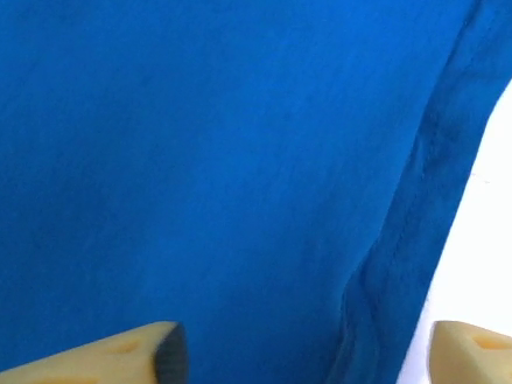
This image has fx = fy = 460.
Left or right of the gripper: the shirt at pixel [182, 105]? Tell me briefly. I'd say left.
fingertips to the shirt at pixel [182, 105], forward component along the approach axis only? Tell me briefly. The shirt at pixel [182, 105]: 5.7 cm.
